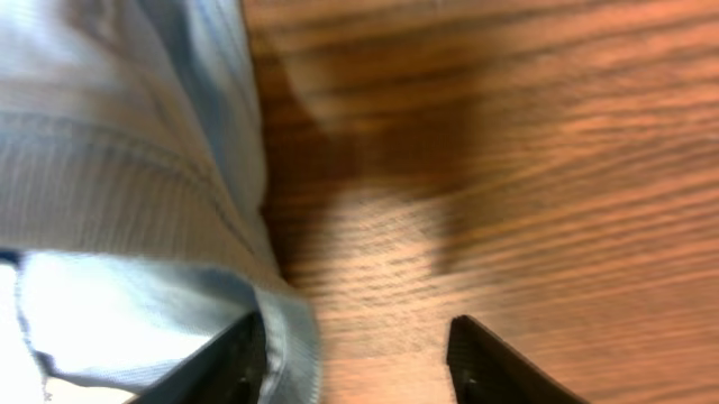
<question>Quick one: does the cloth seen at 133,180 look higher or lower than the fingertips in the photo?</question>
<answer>Higher</answer>
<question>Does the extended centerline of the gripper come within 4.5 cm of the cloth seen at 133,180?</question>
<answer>No</answer>
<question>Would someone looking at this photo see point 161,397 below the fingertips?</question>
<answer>Yes</answer>
